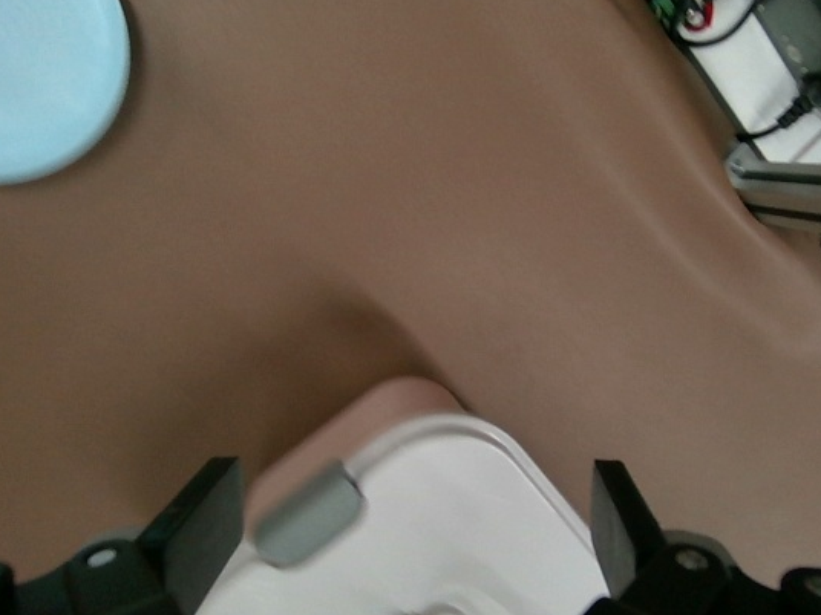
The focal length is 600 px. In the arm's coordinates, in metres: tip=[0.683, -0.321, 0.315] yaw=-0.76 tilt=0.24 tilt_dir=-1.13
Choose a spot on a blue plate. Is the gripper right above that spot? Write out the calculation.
Blue plate: at (28, 40)
Where the gripper would land: (349, 280)
Gap right in the image ≈ -0.200 m
Gap up in the image ≈ 0.174 m
Image right, in the arm's axes = (cos(yaw), sin(yaw)) = (cos(-0.76), sin(-0.76)) = (0.725, -0.689)
Image up, in the arm's axes = (-sin(yaw), cos(yaw)) = (0.689, 0.725)
Move = gap right × image right + gap up × image up = -0.200 × (0.725, -0.689) + 0.174 × (0.689, 0.725) = (-0.025, 0.264) m
New position = tip + move = (0.683, -0.321) + (-0.025, 0.264) = (0.658, -0.057) m
Distance to move = √((-0.025)² + 0.264²) = 0.265 m
Lined up (within 0.02 m)? 0.265 ≥ 0.02, so no
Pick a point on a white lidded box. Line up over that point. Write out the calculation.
White lidded box: at (464, 508)
Where the gripper would land: (349, 280)
Gap right in the image ≈ 0.054 m
Gap up in the image ≈ -0.115 m
Image right, in the arm's axes = (cos(yaw), sin(yaw)) = (cos(-0.76), sin(-0.76)) = (0.725, -0.689)
Image up, in the arm's axes = (-sin(yaw), cos(yaw)) = (0.689, 0.725)
Move = gap right × image right + gap up × image up = 0.054 × (0.725, -0.689) + (-0.115) × (0.689, 0.725) = (-0.040, -0.121) m
New position = tip + move = (0.683, -0.321) + (-0.040, -0.121) = (0.643, -0.442) m
Distance to move = √((-0.040)² + (-0.121)²) = 0.127 m
Lined up before moving (within 0.02 m)? 0.127 ≥ 0.02, so no
